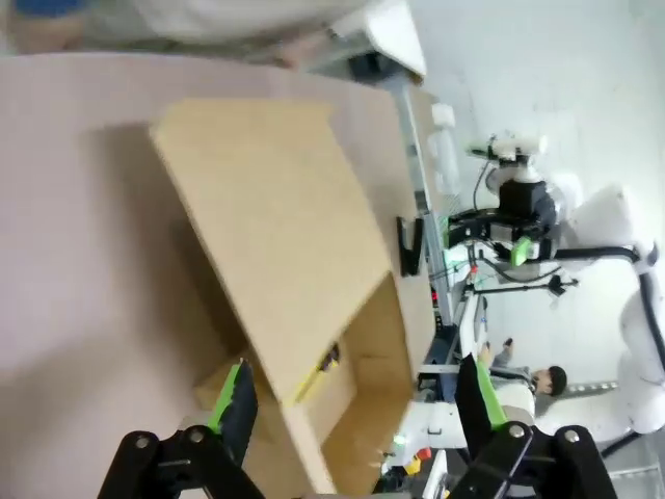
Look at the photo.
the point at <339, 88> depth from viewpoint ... 55.5 cm
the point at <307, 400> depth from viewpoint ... 39.8 cm
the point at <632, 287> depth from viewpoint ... 254.2 cm
